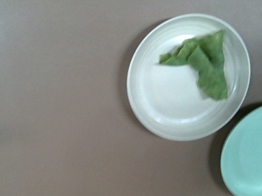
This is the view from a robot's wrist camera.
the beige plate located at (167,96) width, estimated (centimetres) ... 20.1
